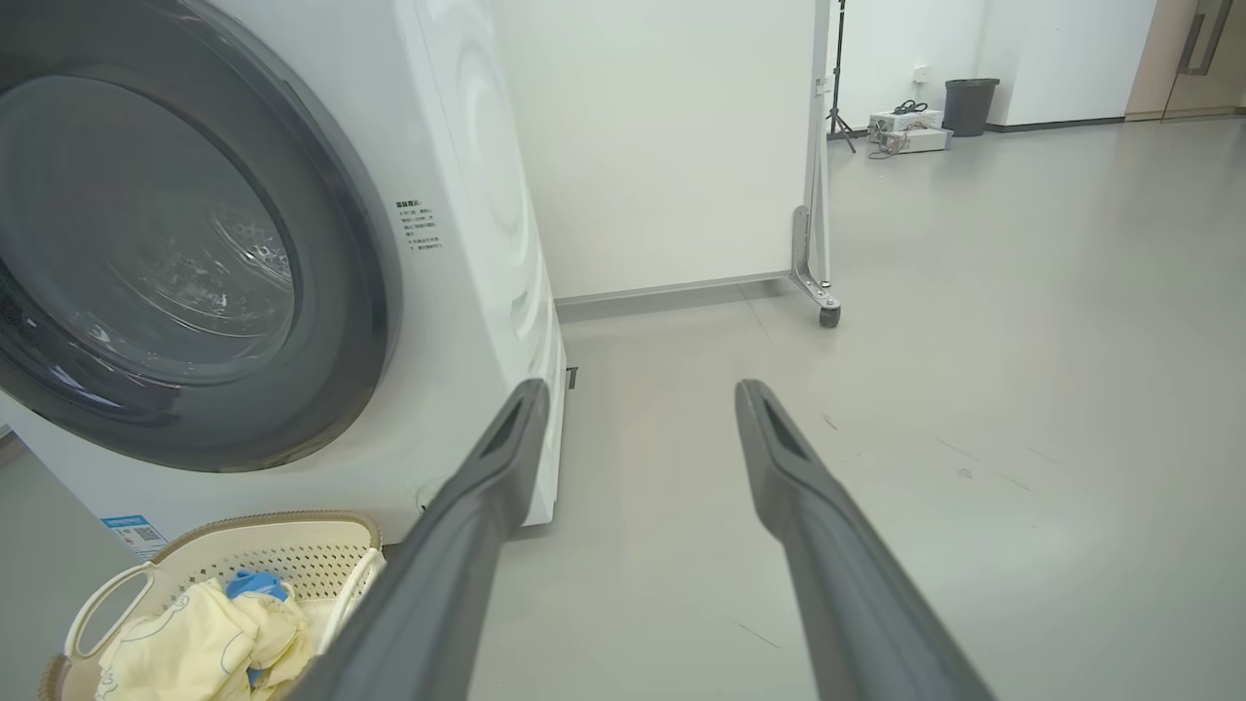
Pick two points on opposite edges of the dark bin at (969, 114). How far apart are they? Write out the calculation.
Actual span ≈ 26.4 cm
Edges: (968, 135), (972, 79)
Span in pixels = √((972 − 968)² + (135 − 79)²) = 56 px
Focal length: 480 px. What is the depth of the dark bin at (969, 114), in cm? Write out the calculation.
Distance from the camera = focal length × actual span / span in pixels = 480 × 26.4 / 56 = 226.3 cm
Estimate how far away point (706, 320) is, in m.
1.165
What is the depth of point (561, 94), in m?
0.907
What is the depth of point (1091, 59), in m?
2.131
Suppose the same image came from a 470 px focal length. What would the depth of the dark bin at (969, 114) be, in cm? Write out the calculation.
Distance from the camera = focal length × actual span / span in pixels = 470 × 26.4 / 56 = 221.6 cm
